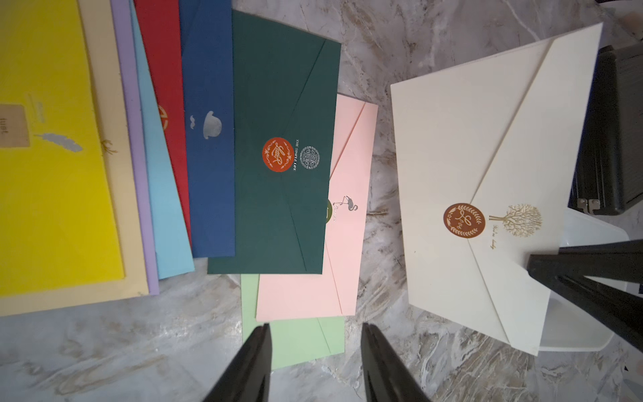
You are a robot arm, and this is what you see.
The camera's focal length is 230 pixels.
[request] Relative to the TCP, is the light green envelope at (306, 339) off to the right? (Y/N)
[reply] N
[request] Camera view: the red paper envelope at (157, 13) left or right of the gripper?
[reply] For alignment with the red paper envelope at (157, 13), the direction of travel is left.
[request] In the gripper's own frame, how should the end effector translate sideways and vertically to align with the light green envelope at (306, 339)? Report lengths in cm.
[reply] The alignment correction needed for the light green envelope at (306, 339) in the gripper frame is 1.2 cm to the left and 14.1 cm down.
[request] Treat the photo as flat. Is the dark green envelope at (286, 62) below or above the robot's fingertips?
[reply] The dark green envelope at (286, 62) appears above the robot's fingertips in the photo.
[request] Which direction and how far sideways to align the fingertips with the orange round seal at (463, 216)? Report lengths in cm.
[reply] The side-to-side move that centers the gripper on the orange round seal at (463, 216) is 12.0 cm to the right.
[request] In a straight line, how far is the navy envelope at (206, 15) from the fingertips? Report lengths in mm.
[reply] The gap from the gripper tips to the navy envelope at (206, 15) is around 244 mm.
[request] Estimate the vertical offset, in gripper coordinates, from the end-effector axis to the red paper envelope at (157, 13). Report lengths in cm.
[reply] The up/down move of the end effector in its own frame that lines it up with the red paper envelope at (157, 13) is 13.6 cm up.
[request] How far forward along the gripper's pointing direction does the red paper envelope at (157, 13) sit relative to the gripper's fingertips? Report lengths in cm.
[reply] Depth-wise, along the approach, the red paper envelope at (157, 13) lies in front of the fingers by 16.3 cm.
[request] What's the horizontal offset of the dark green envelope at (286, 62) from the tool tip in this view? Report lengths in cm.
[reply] Compared with the fingertips, the dark green envelope at (286, 62) sits off to the side by 3.0 cm to the left.
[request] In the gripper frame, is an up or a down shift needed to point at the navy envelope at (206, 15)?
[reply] To aim directly at the navy envelope at (206, 15), the end effector must shift, in its own frame, up.
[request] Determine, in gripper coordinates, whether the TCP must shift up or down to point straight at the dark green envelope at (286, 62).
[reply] In gripper coordinates, pointing straight at the dark green envelope at (286, 62) requires the gripper to move up.
